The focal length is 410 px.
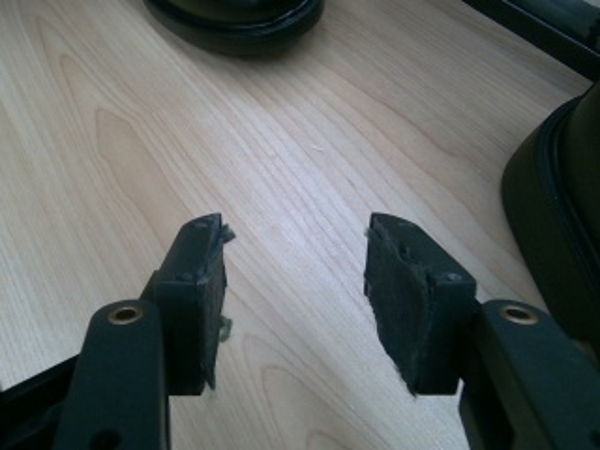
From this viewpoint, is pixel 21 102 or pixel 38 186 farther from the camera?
pixel 21 102

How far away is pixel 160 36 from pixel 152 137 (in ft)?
0.263

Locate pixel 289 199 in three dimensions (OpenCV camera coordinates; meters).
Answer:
(-0.005, -0.012, 0.197)

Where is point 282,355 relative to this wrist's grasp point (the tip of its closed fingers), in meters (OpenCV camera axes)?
(-0.006, 0.047, 0.054)

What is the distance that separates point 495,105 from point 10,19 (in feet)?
1.046

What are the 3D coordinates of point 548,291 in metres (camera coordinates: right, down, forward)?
(0.096, 0.026, 0.167)

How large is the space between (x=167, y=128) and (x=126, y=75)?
0.053 meters

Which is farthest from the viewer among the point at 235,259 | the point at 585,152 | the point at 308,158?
the point at 308,158

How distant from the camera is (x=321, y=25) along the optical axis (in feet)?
0.809

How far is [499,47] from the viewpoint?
0.231 metres

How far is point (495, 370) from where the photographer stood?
0.063m

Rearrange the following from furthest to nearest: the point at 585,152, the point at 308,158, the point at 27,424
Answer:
the point at 308,158
the point at 585,152
the point at 27,424

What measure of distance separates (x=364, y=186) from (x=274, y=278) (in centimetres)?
6.2

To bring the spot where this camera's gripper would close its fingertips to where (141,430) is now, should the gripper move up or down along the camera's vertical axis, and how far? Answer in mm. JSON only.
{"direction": "down", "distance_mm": 18}

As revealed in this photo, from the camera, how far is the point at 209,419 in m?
0.157

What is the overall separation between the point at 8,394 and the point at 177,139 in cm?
17.6

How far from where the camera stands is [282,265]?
7.19 inches

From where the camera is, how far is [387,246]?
94mm

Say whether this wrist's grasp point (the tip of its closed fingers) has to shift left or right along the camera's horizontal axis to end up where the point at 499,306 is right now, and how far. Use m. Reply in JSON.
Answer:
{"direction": "right", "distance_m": 0.035}

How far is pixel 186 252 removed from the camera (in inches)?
3.17

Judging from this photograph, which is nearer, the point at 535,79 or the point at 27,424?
the point at 27,424

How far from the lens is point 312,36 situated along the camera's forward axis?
243mm

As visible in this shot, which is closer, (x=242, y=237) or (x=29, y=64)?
(x=242, y=237)

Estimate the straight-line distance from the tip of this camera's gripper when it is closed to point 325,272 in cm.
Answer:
7.0

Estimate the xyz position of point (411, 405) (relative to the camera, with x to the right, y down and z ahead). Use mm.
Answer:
(42, 68, 157)

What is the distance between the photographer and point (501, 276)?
0.580ft

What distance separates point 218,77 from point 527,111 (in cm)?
16.4
